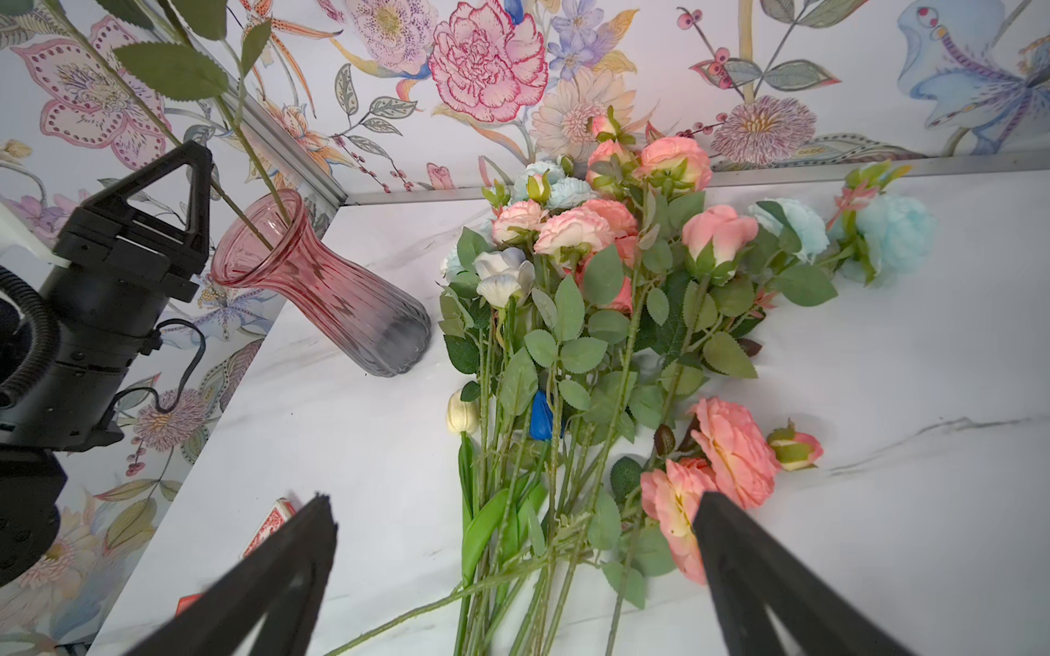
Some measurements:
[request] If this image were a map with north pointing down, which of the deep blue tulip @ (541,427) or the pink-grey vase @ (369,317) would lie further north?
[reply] the deep blue tulip
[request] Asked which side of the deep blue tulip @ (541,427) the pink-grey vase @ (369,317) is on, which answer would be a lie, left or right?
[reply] right
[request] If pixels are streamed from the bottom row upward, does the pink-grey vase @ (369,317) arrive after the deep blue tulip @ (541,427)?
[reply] yes
